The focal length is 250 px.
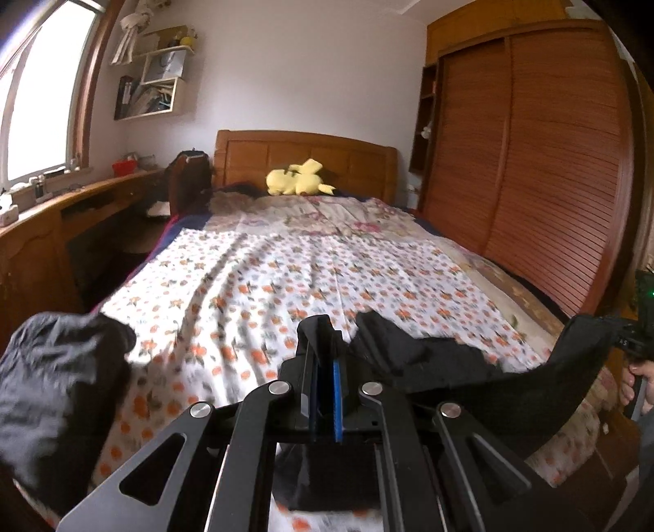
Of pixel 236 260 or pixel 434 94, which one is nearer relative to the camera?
pixel 236 260

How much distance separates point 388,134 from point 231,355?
2.081 m

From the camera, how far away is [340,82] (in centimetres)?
158.6

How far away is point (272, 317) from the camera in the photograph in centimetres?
56.7

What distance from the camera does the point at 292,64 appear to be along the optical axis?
1.449 m

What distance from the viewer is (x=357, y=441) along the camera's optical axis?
0.062 meters

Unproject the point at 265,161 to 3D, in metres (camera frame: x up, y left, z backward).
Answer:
(0.847, 0.454, -1.702)

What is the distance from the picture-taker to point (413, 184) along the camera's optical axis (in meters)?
2.090

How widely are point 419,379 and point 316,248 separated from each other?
2.282 feet

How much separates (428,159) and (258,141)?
1.263 metres

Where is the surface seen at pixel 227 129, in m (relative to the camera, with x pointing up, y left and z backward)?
(1.132, 0.769, -1.609)

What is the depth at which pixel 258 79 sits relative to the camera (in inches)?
57.67

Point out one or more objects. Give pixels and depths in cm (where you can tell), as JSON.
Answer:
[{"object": "wardrobe", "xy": [531, 164]}, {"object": "large black garment", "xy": [511, 393]}, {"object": "wooden desk", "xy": [61, 221]}, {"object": "floral bedspread", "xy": [311, 278], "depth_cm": 76.2}, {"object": "yellow plush toy", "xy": [296, 180], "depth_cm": 164.4}, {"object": "wooden headboard", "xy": [307, 156], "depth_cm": 175.6}]

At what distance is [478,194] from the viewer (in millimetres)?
1169

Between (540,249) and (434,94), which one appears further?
(434,94)

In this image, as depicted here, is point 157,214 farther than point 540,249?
Yes

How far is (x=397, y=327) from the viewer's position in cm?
55.6

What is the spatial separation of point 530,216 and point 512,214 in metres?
0.116
